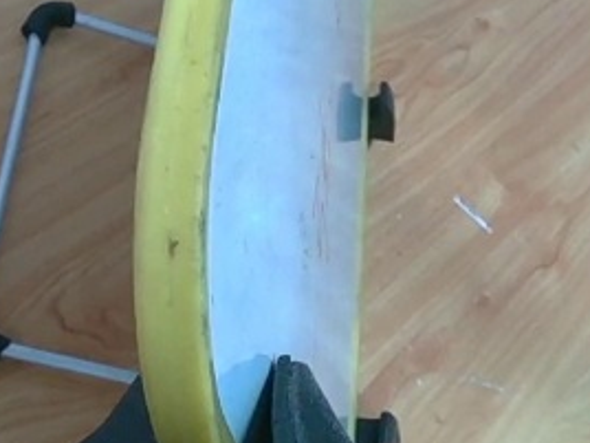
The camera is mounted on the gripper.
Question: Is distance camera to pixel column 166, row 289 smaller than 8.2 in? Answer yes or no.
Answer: Yes

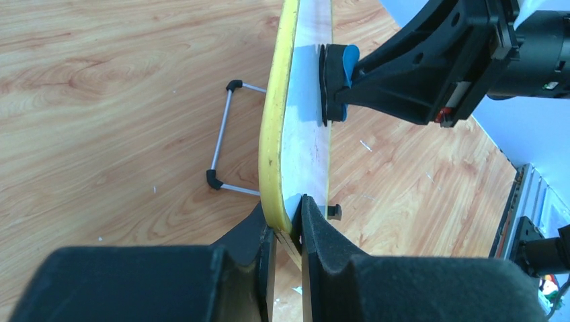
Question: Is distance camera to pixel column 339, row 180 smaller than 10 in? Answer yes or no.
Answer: No

